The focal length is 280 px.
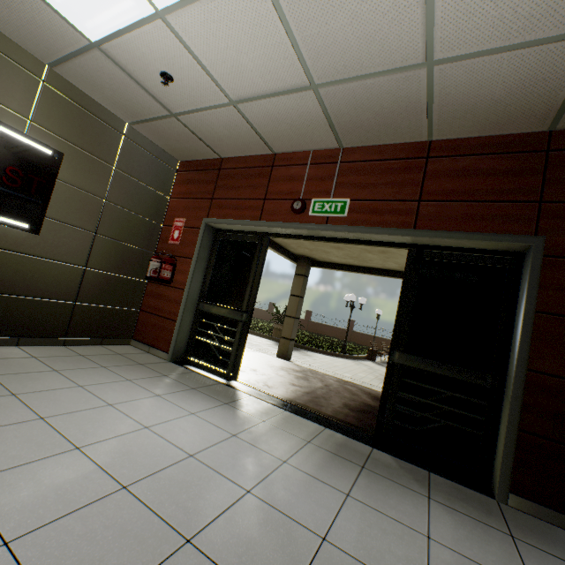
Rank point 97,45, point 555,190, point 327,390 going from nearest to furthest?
1. point 555,190
2. point 97,45
3. point 327,390

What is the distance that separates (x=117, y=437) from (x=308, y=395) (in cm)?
265

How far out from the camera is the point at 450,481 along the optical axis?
8.11 ft

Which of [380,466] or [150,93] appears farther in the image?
[150,93]

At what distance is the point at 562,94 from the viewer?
2.24m

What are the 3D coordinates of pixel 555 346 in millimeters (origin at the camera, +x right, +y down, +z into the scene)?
(2267, 531, 2344)

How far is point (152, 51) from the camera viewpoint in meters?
2.74

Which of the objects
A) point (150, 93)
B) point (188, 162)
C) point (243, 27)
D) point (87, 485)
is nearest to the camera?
point (87, 485)

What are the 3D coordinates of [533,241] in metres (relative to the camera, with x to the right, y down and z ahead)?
(2.24, -0.37, 2.52)

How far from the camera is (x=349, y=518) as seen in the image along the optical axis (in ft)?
5.61

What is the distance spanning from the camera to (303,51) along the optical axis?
93.7 inches

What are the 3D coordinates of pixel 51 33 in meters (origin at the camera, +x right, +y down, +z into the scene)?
(-2.29, -2.46, 2.80)

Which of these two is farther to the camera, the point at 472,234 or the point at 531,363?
the point at 472,234

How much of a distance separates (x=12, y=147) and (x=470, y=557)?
529 centimetres

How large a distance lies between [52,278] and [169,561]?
3713 millimetres

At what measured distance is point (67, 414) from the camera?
2164 millimetres

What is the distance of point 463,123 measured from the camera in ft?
9.03

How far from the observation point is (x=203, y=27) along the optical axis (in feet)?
7.77

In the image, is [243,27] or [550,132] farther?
[550,132]

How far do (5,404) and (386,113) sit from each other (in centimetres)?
413

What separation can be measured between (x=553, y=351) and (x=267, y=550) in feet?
8.58

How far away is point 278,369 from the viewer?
17.5 ft

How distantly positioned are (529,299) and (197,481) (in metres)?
2.97
